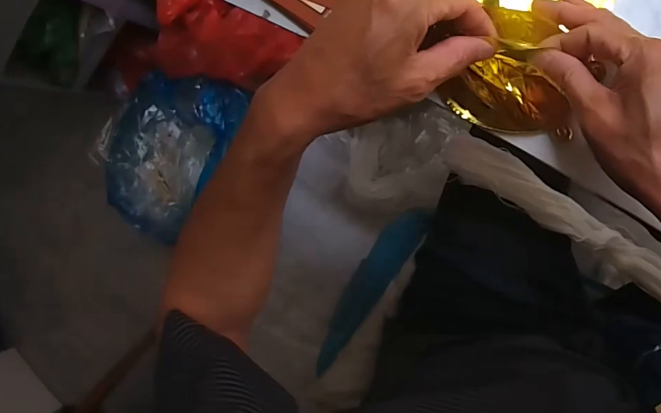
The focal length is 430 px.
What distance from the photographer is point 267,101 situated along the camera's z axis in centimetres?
23.9

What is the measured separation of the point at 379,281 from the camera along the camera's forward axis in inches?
25.17

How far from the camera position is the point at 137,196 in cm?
86.2

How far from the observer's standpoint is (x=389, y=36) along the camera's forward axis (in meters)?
0.204

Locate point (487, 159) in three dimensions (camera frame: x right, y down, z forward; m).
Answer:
(0.169, -0.051, 0.439)

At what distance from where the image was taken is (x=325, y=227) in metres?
0.979

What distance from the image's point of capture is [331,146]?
3.032ft

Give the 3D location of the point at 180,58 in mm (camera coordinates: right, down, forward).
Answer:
(-300, -273, 753)

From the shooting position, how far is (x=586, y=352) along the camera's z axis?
0.393m

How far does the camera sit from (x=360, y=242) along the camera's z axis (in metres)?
0.971

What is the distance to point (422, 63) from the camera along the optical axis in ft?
0.746
